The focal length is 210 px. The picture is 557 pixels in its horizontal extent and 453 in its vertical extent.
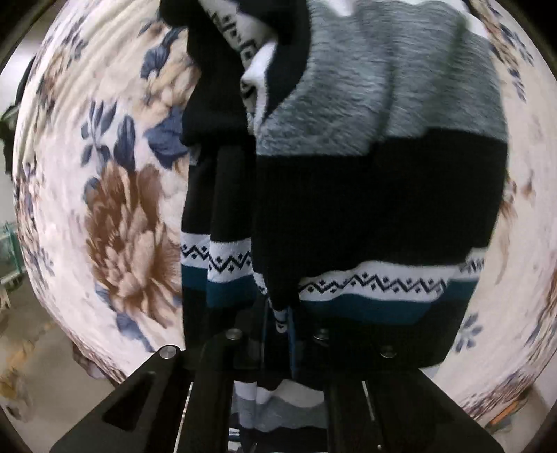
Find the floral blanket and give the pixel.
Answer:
(115, 194)

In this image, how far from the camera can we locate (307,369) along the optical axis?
0.065 metres

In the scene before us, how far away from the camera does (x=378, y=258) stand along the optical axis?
8.8 cm

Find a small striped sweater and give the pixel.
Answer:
[366, 167]
